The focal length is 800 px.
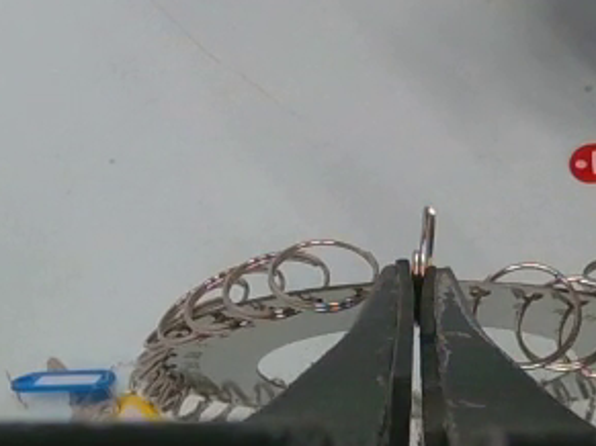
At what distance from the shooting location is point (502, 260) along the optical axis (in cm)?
37.8

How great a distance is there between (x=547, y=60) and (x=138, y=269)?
0.246 meters

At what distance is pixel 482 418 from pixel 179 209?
375 millimetres

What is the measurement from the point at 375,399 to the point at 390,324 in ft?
0.090

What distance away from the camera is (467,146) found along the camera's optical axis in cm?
41.3

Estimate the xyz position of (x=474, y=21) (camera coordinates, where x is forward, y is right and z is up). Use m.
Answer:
(0.449, 0.101, 0.116)

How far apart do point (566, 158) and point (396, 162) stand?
89mm

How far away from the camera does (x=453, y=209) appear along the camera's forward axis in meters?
0.399

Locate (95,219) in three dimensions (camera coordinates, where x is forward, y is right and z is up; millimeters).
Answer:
(458, -108, 2)

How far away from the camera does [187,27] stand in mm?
506

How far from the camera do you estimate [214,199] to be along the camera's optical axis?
44.3cm

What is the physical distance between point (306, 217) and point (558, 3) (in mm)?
190

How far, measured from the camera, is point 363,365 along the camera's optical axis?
0.098m

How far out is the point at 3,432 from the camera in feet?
0.126

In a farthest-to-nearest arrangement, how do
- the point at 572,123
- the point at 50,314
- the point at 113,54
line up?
1. the point at 113,54
2. the point at 50,314
3. the point at 572,123

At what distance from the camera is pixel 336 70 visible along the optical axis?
460 millimetres

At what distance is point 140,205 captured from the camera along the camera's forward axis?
454mm

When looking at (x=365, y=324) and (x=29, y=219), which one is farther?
(x=29, y=219)

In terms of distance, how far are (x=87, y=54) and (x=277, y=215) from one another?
18.1cm

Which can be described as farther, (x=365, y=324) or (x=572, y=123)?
(x=572, y=123)

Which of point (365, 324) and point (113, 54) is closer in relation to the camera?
point (365, 324)

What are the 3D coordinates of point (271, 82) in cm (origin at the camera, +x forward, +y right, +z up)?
(46.9, -1.4, 8.1)

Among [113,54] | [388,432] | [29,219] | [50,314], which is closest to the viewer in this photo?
[388,432]
